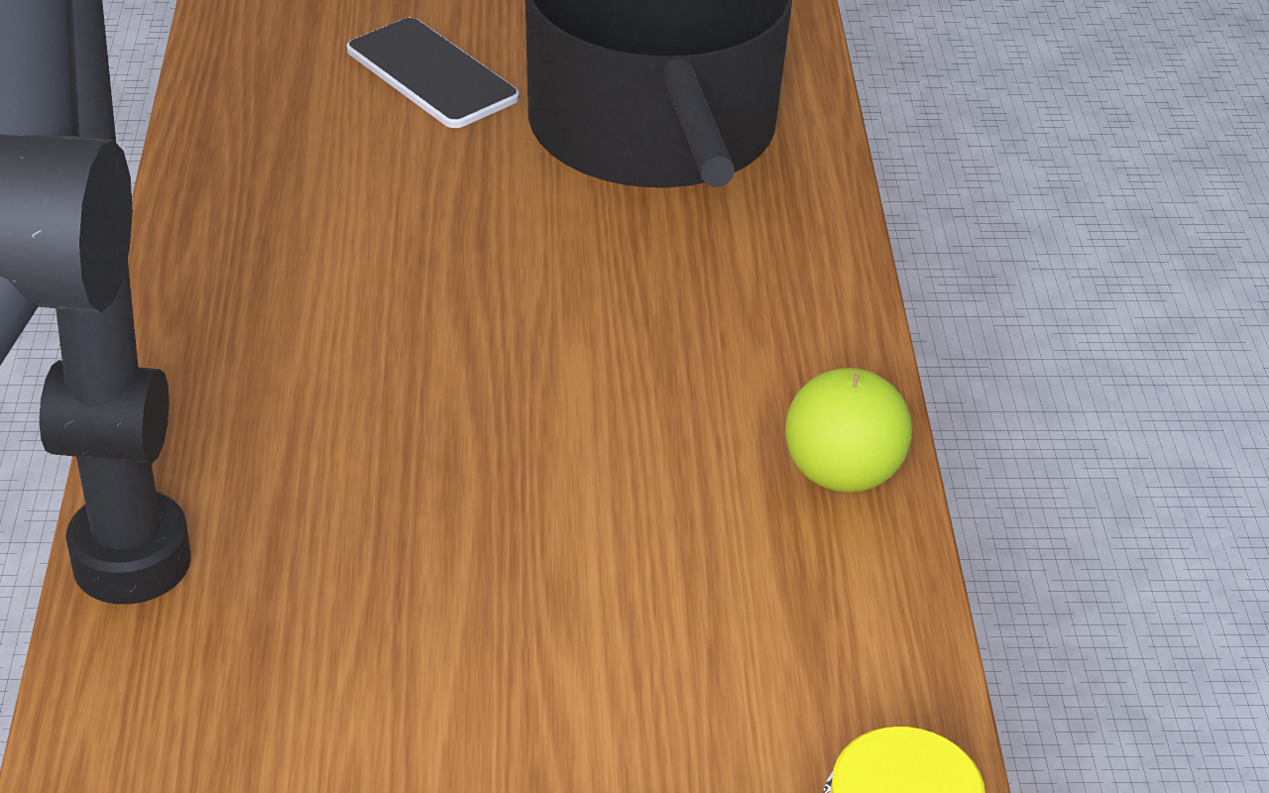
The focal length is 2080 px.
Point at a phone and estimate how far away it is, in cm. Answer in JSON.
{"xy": [432, 72], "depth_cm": 163.9}
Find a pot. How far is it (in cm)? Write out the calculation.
Position in the image: (637, 95)
Opposite edges: (527, 93), (779, 93)
Size in the image = 779 - 527 = 252 px
Actual size ~ 18.9 cm
Depth = focal length * actual size / size in the image = 2080 * 18.9 / 252 = 156.0 cm
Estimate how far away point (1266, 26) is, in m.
3.040
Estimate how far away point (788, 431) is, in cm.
129.5
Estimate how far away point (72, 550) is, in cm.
120.9
